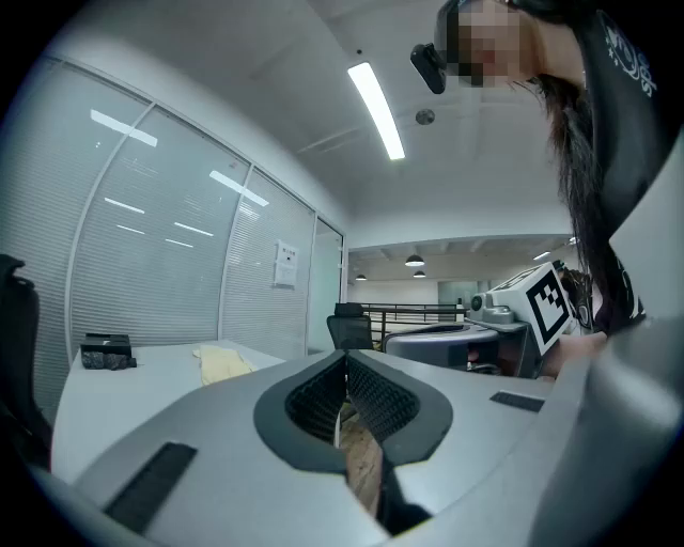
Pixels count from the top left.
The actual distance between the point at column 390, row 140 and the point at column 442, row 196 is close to 155.0 cm.
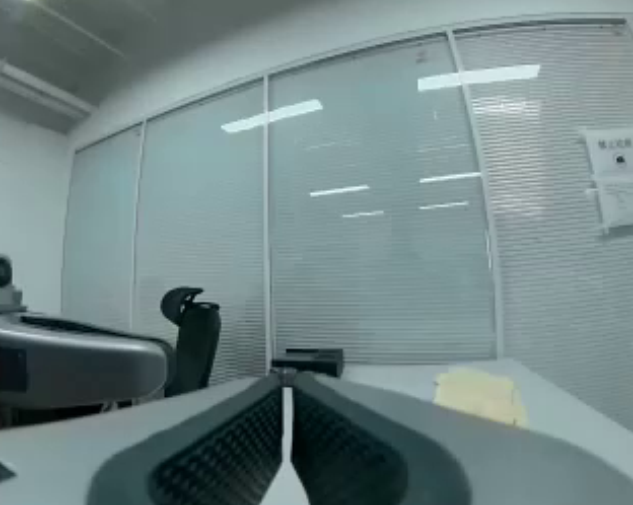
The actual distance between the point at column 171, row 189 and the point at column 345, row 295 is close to 130.0 cm.
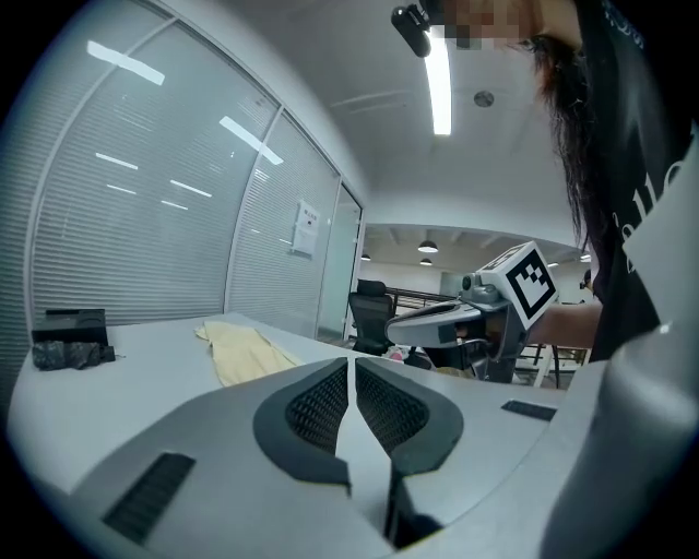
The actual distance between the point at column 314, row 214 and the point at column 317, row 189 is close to 27.5 cm.
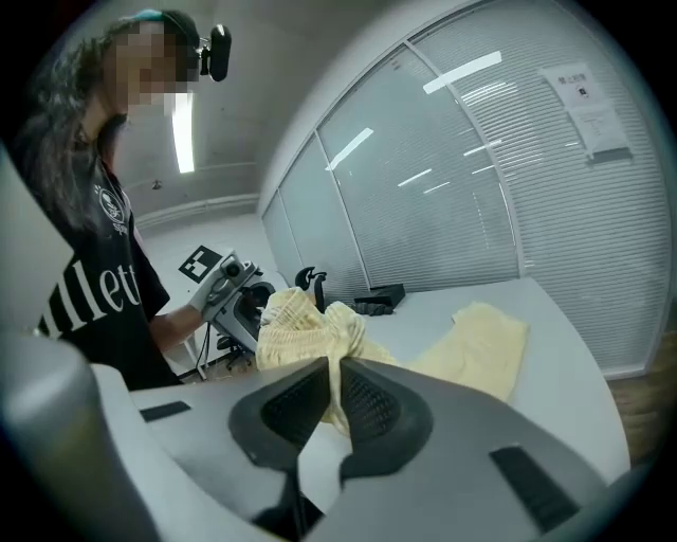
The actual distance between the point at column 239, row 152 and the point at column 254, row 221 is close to 134.8 cm.
